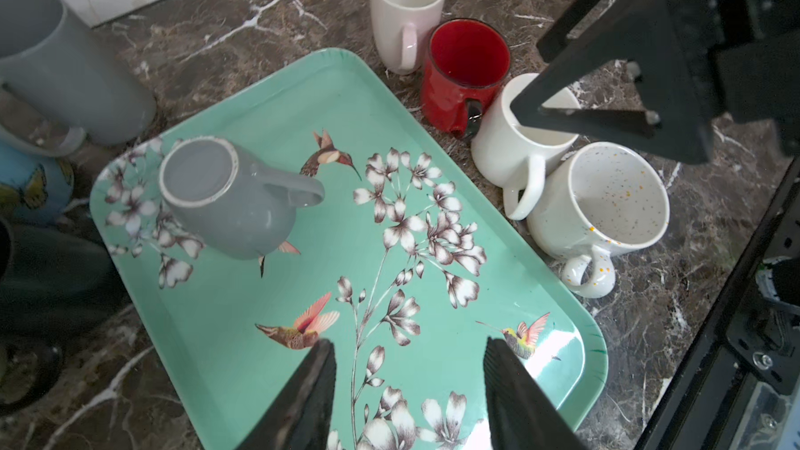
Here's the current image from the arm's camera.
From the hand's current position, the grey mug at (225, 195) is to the left.
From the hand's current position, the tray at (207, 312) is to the left.
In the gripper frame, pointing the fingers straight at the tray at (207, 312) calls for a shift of 18.1 cm left and 12.8 cm down.
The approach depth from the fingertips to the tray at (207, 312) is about 12.9 cm.
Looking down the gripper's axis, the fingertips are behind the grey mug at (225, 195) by 11.8 cm.
